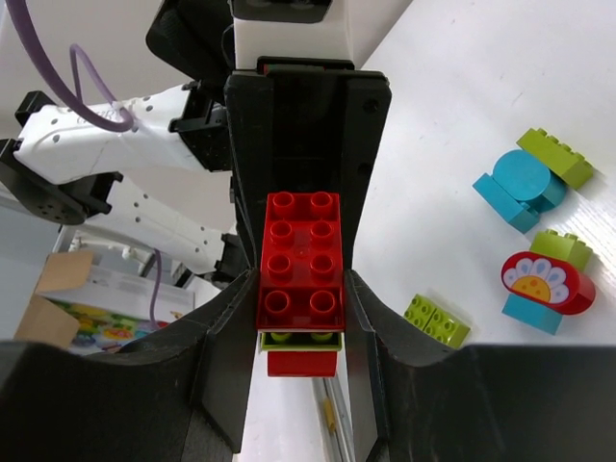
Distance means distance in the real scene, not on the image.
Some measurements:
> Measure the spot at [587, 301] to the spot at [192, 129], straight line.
Roughly 0.339 m
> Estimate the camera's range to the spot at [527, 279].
Roughly 0.312 m
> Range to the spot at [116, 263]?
Roughly 1.077 m
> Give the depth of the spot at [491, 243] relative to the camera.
Roughly 0.386 m
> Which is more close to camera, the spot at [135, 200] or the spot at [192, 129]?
The spot at [192, 129]
